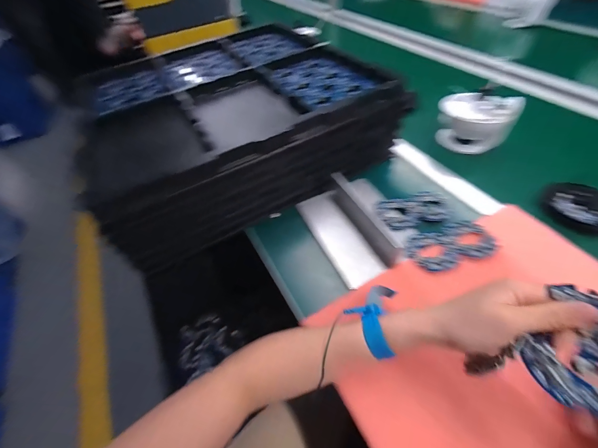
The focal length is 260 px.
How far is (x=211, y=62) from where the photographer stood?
62.8cm

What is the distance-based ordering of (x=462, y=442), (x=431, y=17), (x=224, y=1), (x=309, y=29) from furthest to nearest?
(x=431, y=17), (x=224, y=1), (x=309, y=29), (x=462, y=442)

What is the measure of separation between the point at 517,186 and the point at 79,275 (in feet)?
5.345

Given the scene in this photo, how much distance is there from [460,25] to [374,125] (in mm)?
1456

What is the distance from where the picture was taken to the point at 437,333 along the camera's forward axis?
0.234 meters

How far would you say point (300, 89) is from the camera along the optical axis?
0.503 meters

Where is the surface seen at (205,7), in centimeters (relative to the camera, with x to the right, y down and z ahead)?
(-34.8, -80.5, 98.5)

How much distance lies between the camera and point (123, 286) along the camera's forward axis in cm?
110.1

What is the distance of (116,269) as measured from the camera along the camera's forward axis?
1.083 m

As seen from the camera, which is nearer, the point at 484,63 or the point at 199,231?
the point at 199,231

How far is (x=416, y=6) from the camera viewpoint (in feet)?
5.329

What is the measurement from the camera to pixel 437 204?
0.453 meters

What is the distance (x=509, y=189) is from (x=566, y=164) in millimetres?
93

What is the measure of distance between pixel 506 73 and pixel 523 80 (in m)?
0.059

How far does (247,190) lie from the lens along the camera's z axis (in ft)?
1.389

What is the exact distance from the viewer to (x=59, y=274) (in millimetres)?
1192

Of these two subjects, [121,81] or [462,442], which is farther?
[121,81]

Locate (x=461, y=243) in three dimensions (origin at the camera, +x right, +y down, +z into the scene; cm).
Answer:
(23.7, 2.9, 38.7)

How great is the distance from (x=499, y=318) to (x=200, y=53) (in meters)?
0.769

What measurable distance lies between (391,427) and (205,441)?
188 millimetres

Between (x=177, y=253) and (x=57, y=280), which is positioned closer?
(x=177, y=253)

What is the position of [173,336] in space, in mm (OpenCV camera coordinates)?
(-360, 323, 759)

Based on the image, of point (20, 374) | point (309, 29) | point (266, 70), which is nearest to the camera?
point (266, 70)
